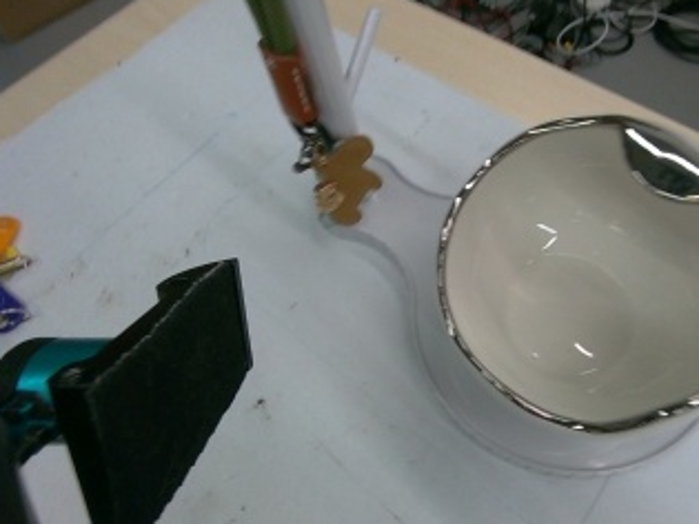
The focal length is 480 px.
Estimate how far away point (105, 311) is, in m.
0.298
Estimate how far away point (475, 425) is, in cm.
24.0
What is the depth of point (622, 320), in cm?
23.9
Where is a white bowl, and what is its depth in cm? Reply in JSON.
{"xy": [598, 218], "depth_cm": 23.8}
